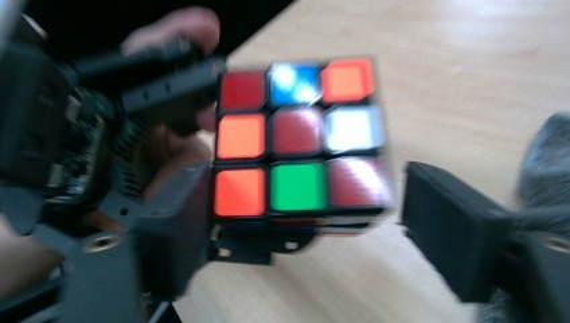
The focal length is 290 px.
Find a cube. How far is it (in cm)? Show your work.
Location: (300, 137)
Endpoints: (216, 150), (384, 144)
Apparent size = √((384 - 216)² + (150 - 144)²) = 168 px
Real size ≈ 5.8 cm
Depth = focal length · real size / apparent size = 290 · 5.8 / 168 = 10.0 cm
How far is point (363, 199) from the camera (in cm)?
9.6
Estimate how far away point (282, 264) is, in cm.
21.4
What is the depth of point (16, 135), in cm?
8.4
